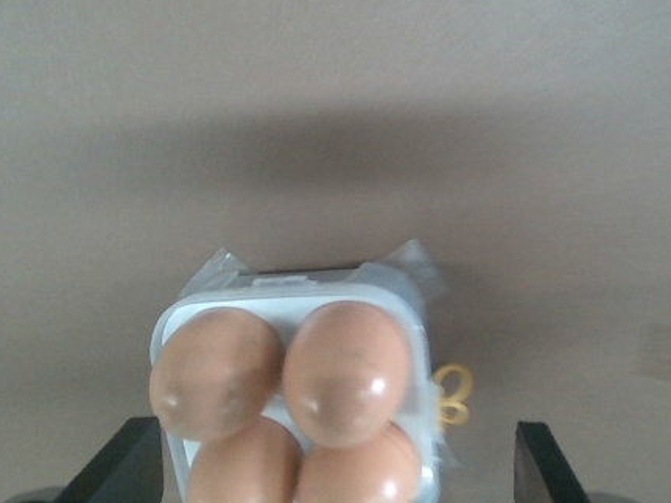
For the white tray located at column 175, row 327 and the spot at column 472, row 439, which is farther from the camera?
The spot at column 472, row 439
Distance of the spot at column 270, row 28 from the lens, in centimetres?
22.1 centimetres
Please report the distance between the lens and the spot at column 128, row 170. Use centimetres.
24.8 centimetres
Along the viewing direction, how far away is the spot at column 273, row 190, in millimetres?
240 millimetres
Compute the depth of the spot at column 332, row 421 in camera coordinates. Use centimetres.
19.2 centimetres
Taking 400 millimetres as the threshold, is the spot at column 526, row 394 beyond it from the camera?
Nope
